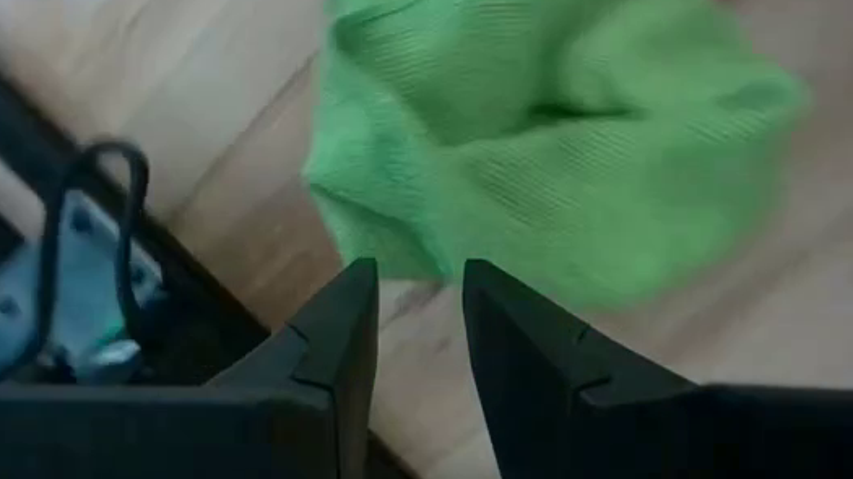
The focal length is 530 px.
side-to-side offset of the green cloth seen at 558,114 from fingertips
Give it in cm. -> Close to 5.1 centimetres right.
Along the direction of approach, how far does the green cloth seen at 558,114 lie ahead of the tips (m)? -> Roughly 0.082 metres ahead of the tips.
